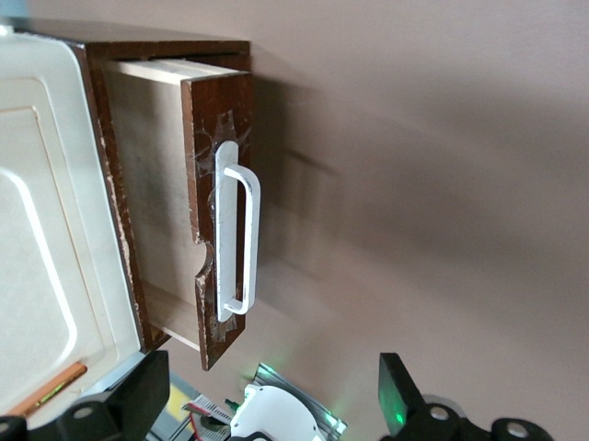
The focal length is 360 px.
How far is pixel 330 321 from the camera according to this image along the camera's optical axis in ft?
1.839

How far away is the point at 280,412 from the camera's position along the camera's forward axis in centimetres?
64.1

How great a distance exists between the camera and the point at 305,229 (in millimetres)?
506

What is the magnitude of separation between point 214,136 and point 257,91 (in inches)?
7.06

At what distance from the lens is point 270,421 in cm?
62.9

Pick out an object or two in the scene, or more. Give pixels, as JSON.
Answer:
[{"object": "long white bar handle", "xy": [241, 241]}]

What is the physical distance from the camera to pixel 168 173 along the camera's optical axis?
0.367 metres

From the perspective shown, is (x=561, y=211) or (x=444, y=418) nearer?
(x=444, y=418)

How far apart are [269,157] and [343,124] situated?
4.68 inches

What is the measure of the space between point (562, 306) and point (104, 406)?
0.435m

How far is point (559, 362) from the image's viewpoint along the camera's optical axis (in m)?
0.405

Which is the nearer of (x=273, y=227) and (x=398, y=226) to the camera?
(x=398, y=226)

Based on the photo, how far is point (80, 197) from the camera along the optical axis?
0.308 meters

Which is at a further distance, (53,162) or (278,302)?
(278,302)

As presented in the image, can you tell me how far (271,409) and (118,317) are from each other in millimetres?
377

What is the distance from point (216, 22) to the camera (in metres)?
0.433

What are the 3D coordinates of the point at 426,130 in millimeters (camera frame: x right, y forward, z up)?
(133, 368, 99)

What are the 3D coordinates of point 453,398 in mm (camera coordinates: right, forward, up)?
(222, 505, -246)
